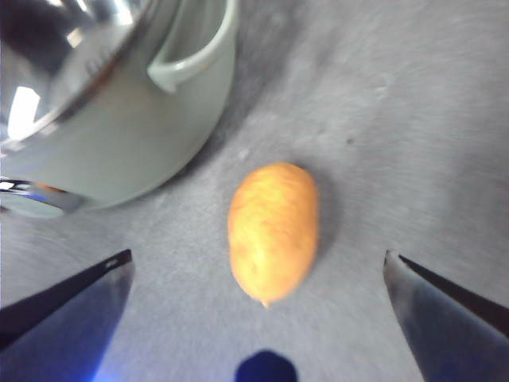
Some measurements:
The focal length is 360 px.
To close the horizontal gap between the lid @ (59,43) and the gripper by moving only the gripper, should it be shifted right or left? left
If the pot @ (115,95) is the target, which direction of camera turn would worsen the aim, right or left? right
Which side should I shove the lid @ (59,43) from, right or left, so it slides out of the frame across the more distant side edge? left
